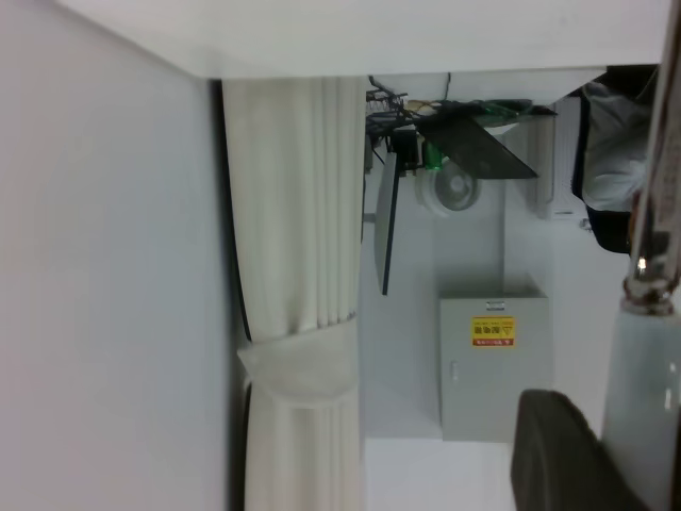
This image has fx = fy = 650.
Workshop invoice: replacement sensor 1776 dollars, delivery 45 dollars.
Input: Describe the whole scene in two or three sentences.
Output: The view is turned sideways and shows an indoor room with pale walls, a gathered curtain, and a grey box on the wall. Dark flat panels and a tangle of cables are near the top. At the right edge, a pale handle with a shiny shaft appears close to the camera, beside a dark part that is probably the gripper.
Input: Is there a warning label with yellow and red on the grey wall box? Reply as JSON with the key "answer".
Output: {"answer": "yes"}
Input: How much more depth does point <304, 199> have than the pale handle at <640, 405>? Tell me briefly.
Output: Roughly 29.8 inches.
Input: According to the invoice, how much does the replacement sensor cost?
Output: 1776 dollars
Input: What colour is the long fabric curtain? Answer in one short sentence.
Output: The curtain is cream or off-white.
